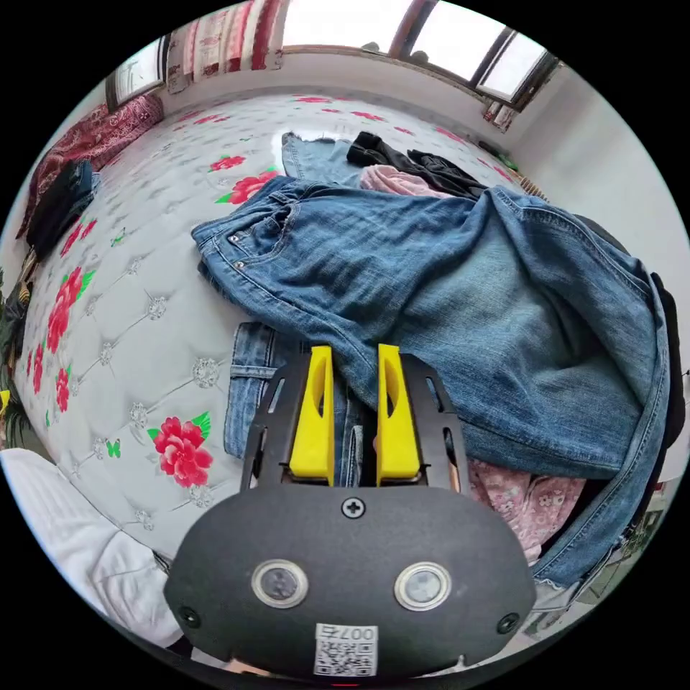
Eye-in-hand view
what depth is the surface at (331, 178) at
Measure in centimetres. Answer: That's 29.3 centimetres.
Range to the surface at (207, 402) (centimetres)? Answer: Roughly 15.7 centimetres.
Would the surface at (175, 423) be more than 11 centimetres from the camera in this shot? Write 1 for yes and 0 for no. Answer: 1
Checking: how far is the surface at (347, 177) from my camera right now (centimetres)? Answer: 29.4 centimetres, roughly.
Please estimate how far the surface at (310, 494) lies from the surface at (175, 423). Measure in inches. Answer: My estimate is 7.2 inches.
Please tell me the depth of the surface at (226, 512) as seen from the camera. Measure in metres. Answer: It's about 0.040 metres away.
